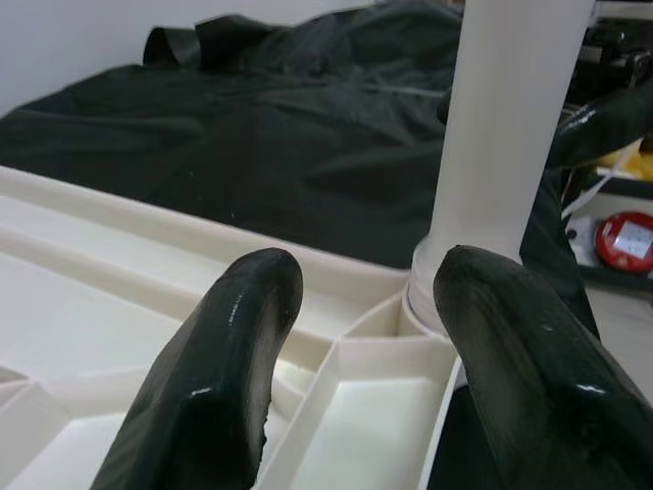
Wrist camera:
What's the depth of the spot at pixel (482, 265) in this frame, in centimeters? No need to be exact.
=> It's roughly 8 cm from the lens.
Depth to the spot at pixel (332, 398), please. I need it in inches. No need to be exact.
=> Close to 7 in.
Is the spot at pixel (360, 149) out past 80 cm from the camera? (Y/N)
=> N.
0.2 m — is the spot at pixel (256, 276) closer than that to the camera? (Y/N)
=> Y.
